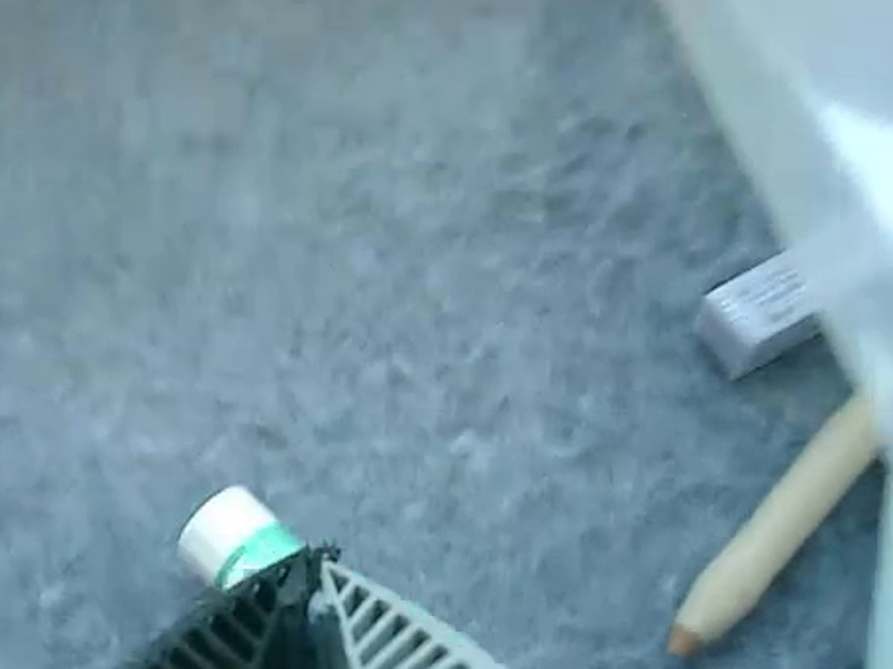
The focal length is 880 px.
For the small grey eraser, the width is 2.6 cm.
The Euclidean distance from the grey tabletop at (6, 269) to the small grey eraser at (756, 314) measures 18.4 cm.
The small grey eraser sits 20.0 cm from the camera.
